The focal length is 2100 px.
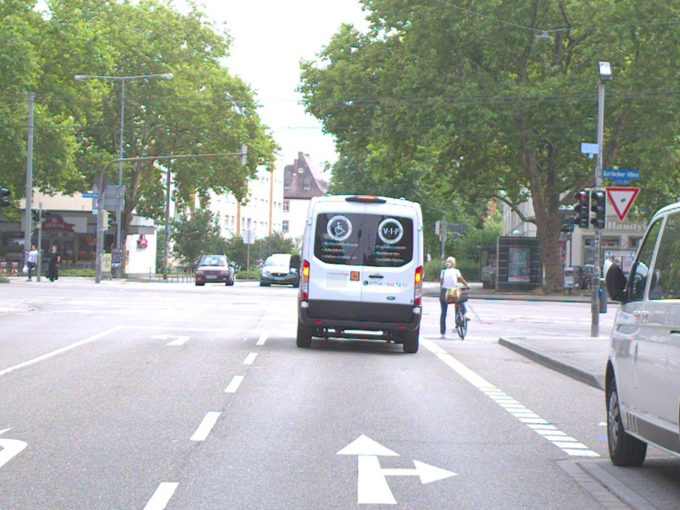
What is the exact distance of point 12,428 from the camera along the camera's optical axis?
18195mm

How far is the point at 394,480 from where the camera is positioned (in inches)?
566

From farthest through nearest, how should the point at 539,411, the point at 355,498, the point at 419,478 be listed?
the point at 539,411 → the point at 419,478 → the point at 355,498

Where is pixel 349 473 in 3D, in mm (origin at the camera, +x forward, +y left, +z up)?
(14778, -70, -1529)

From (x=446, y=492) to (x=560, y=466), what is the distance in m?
2.02

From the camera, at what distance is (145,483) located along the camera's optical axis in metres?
13.9

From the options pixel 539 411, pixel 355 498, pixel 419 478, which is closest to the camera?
pixel 355 498

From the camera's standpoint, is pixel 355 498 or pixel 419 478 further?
pixel 419 478

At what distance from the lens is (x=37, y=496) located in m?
13.2

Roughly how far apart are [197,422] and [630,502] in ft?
21.0

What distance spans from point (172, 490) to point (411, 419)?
6.72 m

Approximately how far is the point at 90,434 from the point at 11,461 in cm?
239

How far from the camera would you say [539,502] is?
1341 cm

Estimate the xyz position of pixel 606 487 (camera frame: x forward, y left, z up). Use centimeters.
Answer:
(1430, -182, -157)

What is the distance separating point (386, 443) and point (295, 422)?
2.03 m

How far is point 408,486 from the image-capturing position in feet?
46.0

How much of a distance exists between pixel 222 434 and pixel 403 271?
16319mm

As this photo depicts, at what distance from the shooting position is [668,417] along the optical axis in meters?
13.9

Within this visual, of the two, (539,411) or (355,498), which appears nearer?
(355,498)

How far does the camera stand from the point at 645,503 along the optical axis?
1341cm

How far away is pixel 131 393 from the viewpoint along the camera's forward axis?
22589 millimetres

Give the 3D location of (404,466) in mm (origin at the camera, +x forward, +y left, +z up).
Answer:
(15343, -477, -1535)
